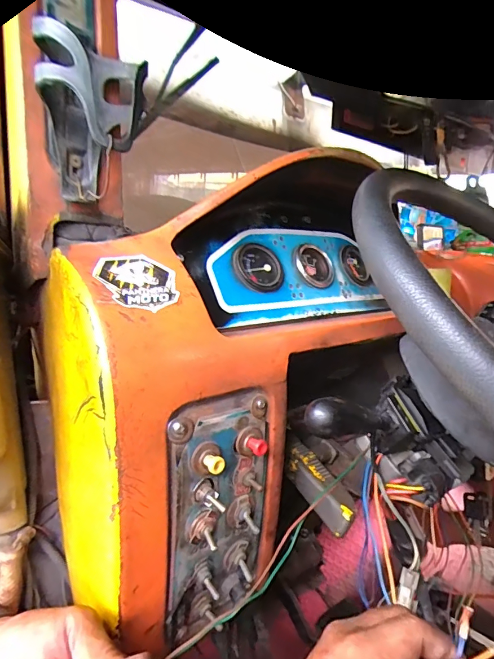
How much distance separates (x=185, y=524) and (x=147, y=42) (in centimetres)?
80.0

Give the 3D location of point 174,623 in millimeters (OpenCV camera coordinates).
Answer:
(-59, 241, 337)

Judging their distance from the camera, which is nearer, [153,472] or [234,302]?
[153,472]

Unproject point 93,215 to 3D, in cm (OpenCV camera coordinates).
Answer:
(-13.5, -10.0, 36.2)

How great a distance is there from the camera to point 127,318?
0.928 feet

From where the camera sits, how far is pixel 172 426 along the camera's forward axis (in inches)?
11.77

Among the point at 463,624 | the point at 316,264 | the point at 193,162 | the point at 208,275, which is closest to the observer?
the point at 463,624

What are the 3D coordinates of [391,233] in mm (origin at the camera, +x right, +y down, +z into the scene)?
(84, -55, 238)

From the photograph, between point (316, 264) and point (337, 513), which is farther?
point (316, 264)

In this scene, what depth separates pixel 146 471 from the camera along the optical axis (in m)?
0.289

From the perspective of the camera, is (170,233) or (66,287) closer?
(66,287)

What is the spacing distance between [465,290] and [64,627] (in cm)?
58.6

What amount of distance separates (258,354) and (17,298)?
9.03 inches

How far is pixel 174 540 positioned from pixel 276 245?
30.7 centimetres

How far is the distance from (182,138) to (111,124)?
0.839m

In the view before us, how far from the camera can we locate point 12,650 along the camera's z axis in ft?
0.850

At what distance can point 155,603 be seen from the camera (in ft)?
1.038

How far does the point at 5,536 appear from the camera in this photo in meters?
0.339

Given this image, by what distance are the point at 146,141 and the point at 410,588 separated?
3.429 ft

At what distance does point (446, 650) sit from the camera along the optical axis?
25.3 cm

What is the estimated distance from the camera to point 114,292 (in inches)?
11.44

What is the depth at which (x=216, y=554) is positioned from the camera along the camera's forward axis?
353 millimetres

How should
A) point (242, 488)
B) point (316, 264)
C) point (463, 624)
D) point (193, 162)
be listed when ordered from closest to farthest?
point (463, 624)
point (242, 488)
point (316, 264)
point (193, 162)
